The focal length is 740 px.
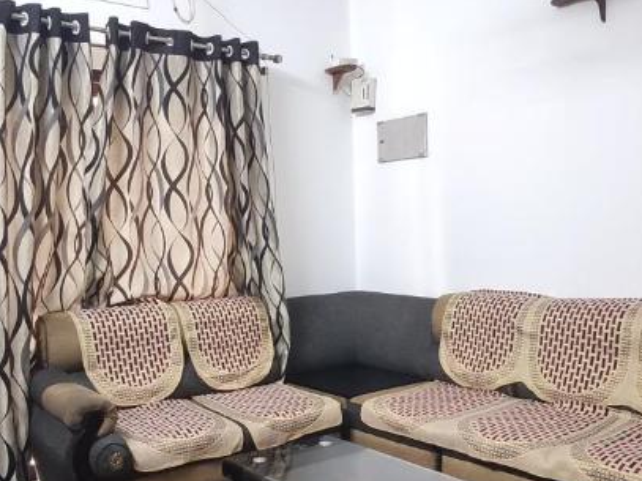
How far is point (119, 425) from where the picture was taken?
2.85m

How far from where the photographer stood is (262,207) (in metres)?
3.86

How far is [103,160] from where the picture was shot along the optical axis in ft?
11.0

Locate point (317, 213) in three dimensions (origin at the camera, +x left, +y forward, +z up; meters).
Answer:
(0.02, 4.28, 0.15)

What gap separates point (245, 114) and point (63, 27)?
938 millimetres

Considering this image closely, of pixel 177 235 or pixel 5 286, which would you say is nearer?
pixel 5 286

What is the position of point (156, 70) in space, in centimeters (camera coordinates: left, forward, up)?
(77, 354, 79)

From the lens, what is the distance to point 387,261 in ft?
13.9

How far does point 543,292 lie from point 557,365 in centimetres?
47

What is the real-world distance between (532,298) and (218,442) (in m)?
1.53

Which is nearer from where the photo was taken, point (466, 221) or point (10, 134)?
point (10, 134)

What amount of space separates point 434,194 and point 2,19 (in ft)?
7.14

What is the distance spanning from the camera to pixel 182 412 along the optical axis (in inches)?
119

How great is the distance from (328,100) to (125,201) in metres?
1.43

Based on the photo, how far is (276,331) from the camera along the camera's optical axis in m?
3.80

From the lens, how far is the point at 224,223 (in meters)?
3.73

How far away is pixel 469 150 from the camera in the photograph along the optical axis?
12.3 feet

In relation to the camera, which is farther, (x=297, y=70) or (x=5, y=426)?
(x=297, y=70)

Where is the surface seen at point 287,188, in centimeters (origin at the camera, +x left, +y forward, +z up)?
(19, 416, 28)

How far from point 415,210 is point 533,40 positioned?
1.07m

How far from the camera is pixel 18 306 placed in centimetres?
310
